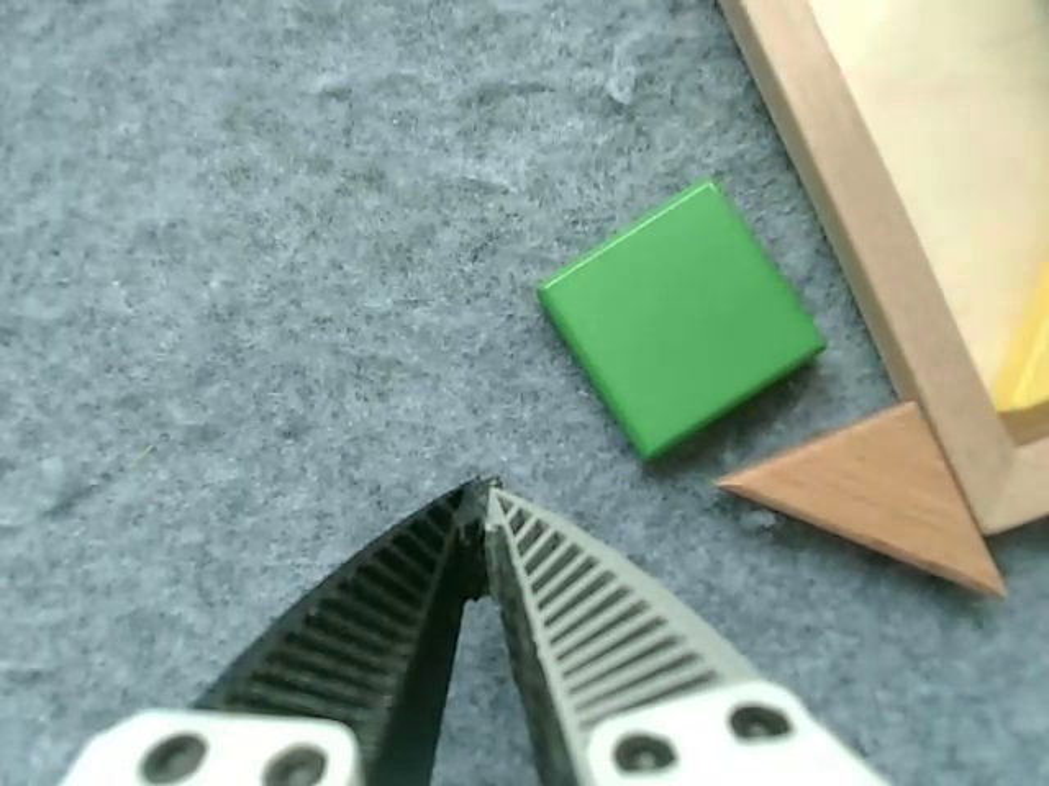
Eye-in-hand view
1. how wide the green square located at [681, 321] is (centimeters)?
3.5 cm
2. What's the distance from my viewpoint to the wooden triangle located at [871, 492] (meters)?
0.117 m
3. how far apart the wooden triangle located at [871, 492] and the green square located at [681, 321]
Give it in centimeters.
4.0 cm
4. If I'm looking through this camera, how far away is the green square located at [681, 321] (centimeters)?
12.2 cm
